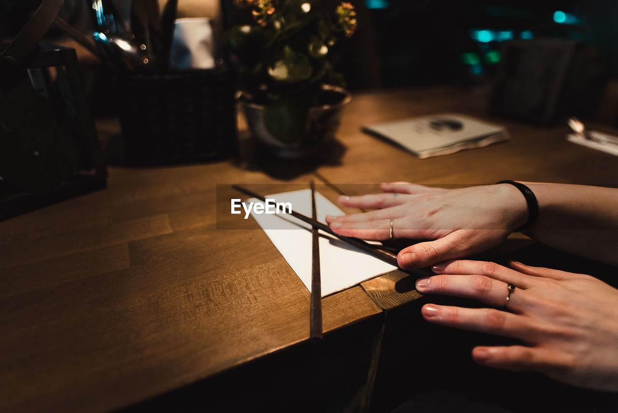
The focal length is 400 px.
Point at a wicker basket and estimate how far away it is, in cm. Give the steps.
Location: (178, 117)
Opposite edges: (121, 121), (235, 110)
Size in pixels = sqrt((235 - 121)^2 + (121 - 110)^2) = 115 px
True size ≈ 15.6 cm
Distance = focal length * true size / size in pixels = 400 * 15.6 / 115 = 54.3 cm
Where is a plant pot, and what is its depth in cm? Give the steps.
Location: (303, 135)
Opposite edges: (251, 135), (342, 113)
Size in pixels = sqrt((342 - 251)^2 + (135 - 113)^2) = 94 px
True size ≈ 13.0 cm
Distance = focal length * true size / size in pixels = 400 * 13.0 / 94 = 55.3 cm
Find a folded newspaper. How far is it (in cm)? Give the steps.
Location: (438, 133)
Opposite edges: (363, 129), (507, 134)
Size in pixels = sqrt((507 - 363)^2 + (134 - 129)^2) = 144 px
True size ≈ 24.4 cm
Distance = focal length * true size / size in pixels = 400 * 24.4 / 144 = 67.8 cm
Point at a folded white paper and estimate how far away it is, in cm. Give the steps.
Location: (331, 249)
Opposite edges: (253, 198), (363, 280)
Size in pixels = sqrt((363 - 253)^2 + (280 - 198)^2) = 137 px
True size ≈ 13.5 cm
Distance = focal length * true size / size in pixels = 400 * 13.5 / 137 = 39.4 cm
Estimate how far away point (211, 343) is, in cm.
30.1
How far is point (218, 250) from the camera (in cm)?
39.3
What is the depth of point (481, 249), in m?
0.39
